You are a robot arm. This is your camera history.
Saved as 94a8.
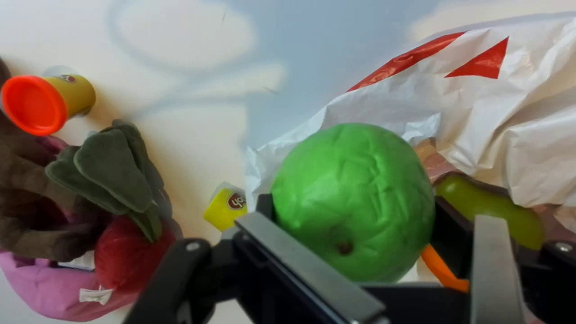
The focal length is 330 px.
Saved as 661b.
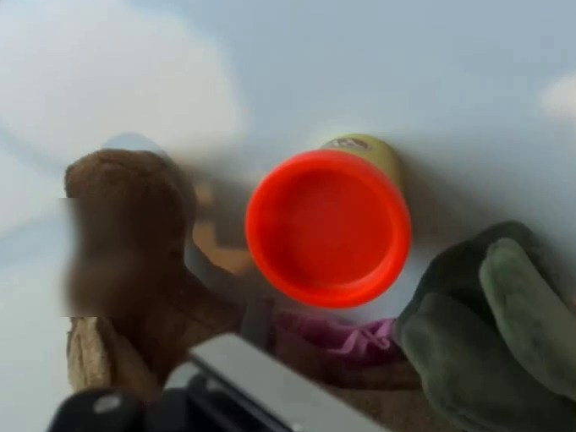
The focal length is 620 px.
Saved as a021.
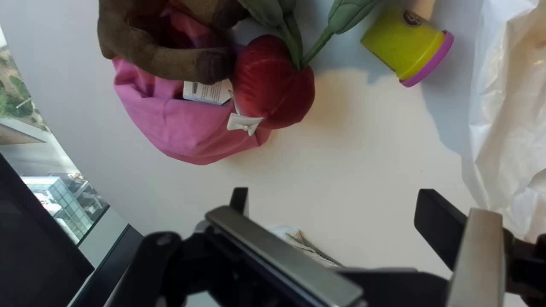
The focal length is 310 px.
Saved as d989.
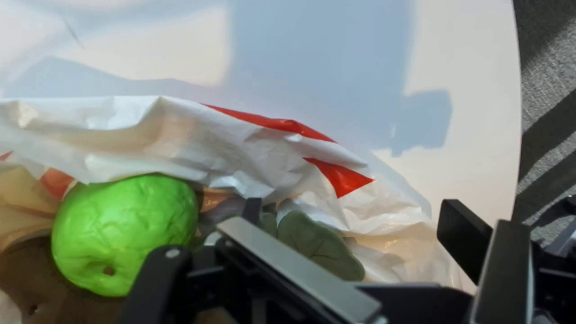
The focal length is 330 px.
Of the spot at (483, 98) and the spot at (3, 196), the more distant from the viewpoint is the spot at (483, 98).
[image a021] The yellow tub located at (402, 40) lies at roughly twenty-four centimetres from the camera.
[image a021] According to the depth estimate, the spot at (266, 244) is nine centimetres from the camera.
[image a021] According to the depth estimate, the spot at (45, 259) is one hundred nine centimetres from the camera.
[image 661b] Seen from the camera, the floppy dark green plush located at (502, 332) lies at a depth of seventeen centimetres.
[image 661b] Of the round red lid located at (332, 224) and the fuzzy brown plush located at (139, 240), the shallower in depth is the round red lid.
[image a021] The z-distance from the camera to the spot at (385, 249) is forty-seven centimetres.
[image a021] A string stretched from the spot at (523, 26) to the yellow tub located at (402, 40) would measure seven centimetres.
